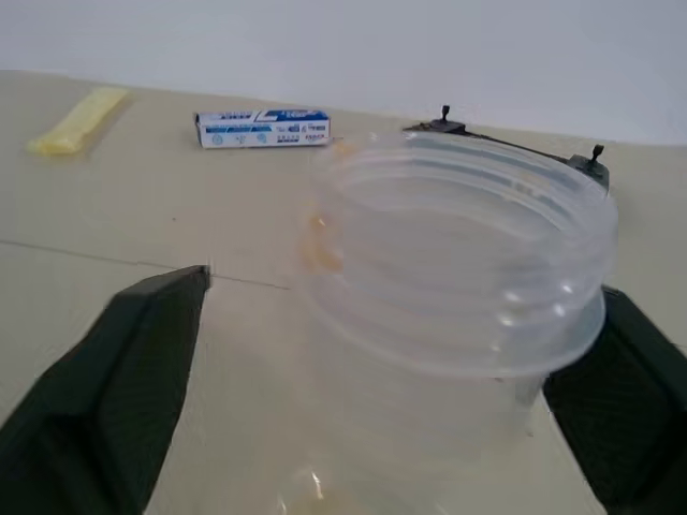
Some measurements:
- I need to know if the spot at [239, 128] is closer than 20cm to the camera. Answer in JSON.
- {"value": false}
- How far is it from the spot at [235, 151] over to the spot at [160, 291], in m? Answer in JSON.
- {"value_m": 0.463}
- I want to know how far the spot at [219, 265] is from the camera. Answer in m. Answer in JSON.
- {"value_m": 0.326}
